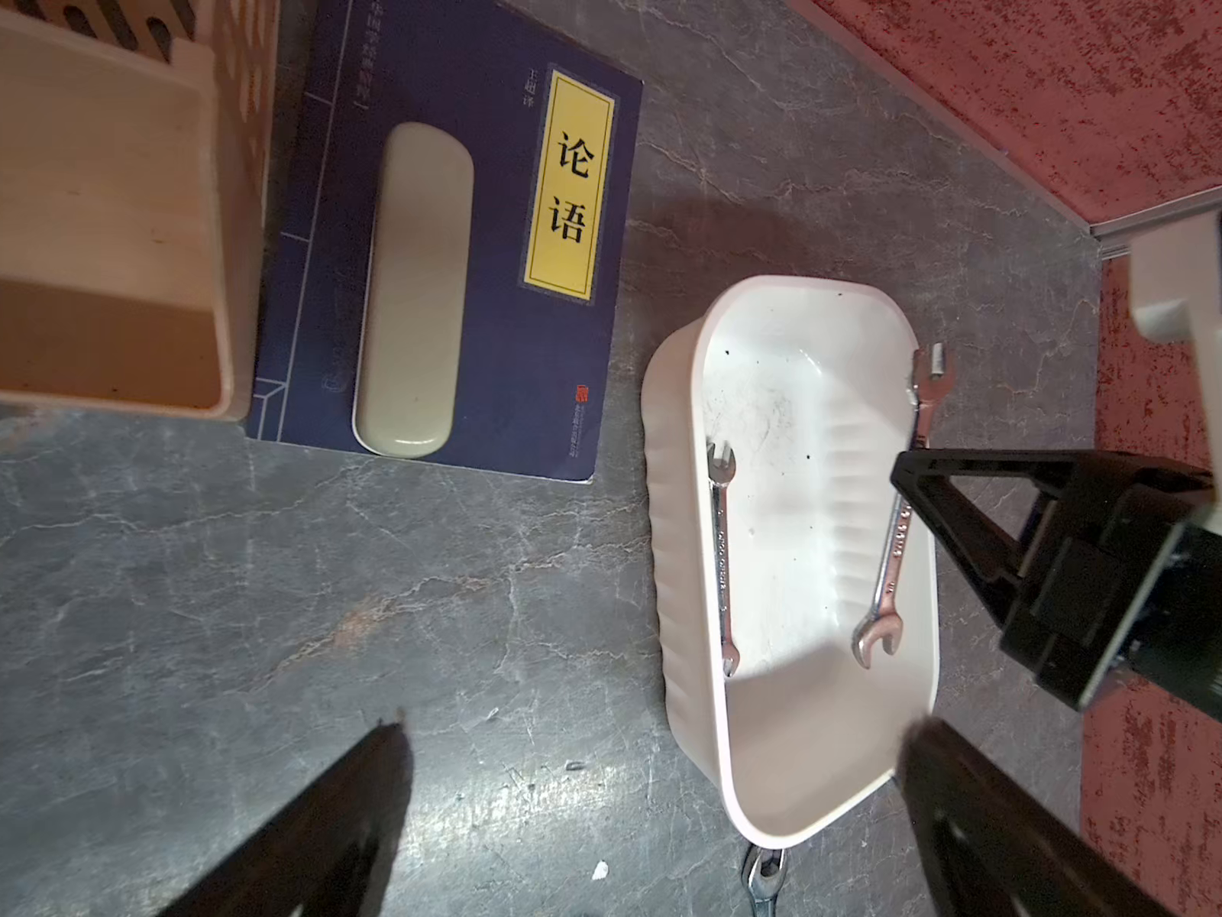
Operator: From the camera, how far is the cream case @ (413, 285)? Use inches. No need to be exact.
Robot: 7 inches.
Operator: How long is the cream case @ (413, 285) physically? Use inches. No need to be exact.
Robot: 4 inches.
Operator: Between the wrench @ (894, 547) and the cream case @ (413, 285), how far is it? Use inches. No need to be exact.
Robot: 10 inches.
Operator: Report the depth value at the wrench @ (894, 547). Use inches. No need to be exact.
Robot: 11 inches.
